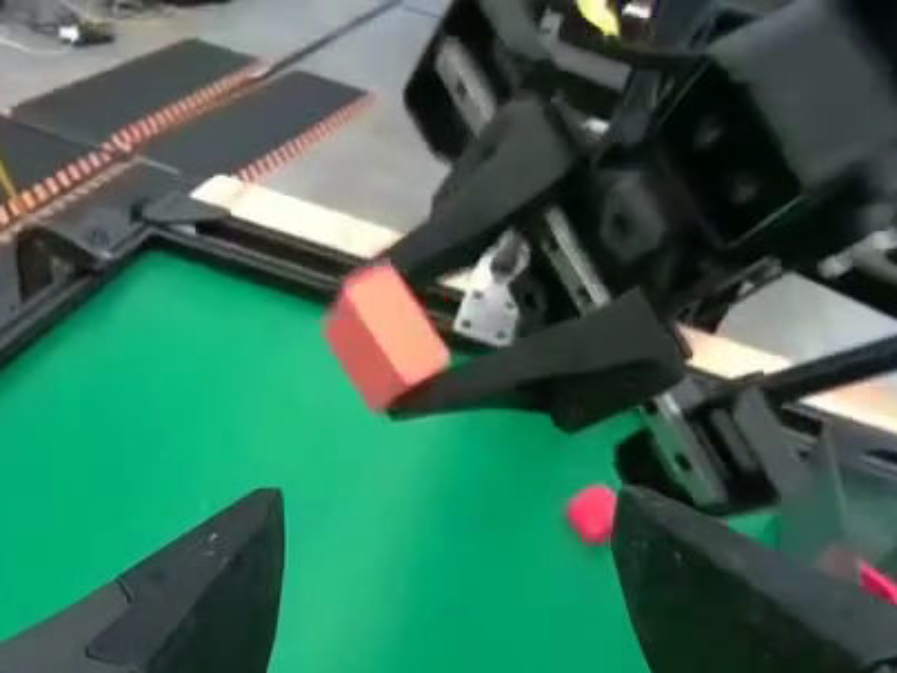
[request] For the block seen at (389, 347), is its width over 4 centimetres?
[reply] No.
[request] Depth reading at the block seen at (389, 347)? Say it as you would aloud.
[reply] Nineteen centimetres.
